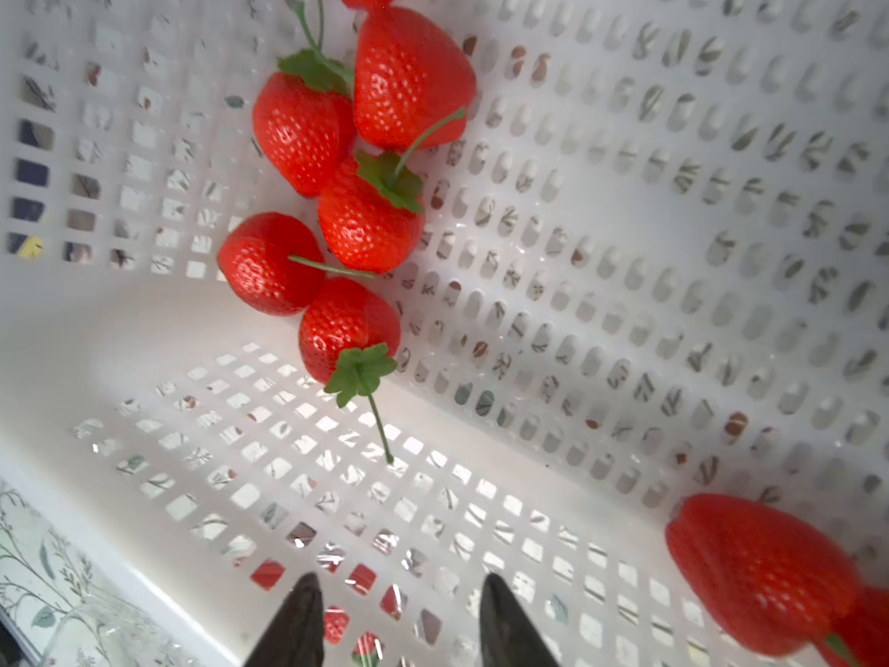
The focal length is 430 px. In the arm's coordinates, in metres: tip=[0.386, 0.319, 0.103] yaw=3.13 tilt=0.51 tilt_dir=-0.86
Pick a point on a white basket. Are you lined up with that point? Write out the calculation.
White basket: pixel (714, 289)
Going straight down, the gripper lands at: (475, 480)
Gap right in the image ≈ 0.076 m
Gap up in the image ≈ 0.067 m
Image right, in the arm's axes = (cos(yaw), sin(yaw)) = (cos(3.13), sin(3.13)) = (-1.000, 0.012)
Image up, in the arm's axes = (-sin(yaw), cos(yaw)) = (-0.012, -1.000)
Move = gap right × image right + gap up × image up = 0.076 × (-1.000, 0.012) + 0.067 × (-0.012, -1.000) = (-0.077, -0.066) m
Goal = tip + move = (0.386, 0.319) + (-0.077, -0.066) = (0.309, 0.253) m
Length of the move = √((-0.077)² + (-0.066)²) = 0.101 m
Lined up (within 0.02 m)? 0.101 ≥ 0.02, so no
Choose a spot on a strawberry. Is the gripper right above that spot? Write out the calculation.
Strawberry: pixel (774, 580)
Going straight down, the gripper lands at: (475, 480)
Gap right in the image ≈ 0.088 m
Gap up in the image ≈ -0.010 m
Image right, in the arm's axes = (cos(yaw), sin(yaw)) = (cos(3.13), sin(3.13)) = (-1.000, 0.012)
Image up, in the arm's axes = (-sin(yaw), cos(yaw)) = (-0.012, -1.000)
Move = gap right × image right + gap up × image up = 0.088 × (-1.000, 0.012) + (-0.010) × (-0.012, -1.000) = (-0.088, 0.011) m
Goal = tip + move = (0.386, 0.319) + (-0.088, 0.011) = (0.298, 0.330) m
Length of the move = √((-0.088)² + 0.011²) = 0.089 m
Lined up (within 0.02 m)? 0.089 ≥ 0.02, so no
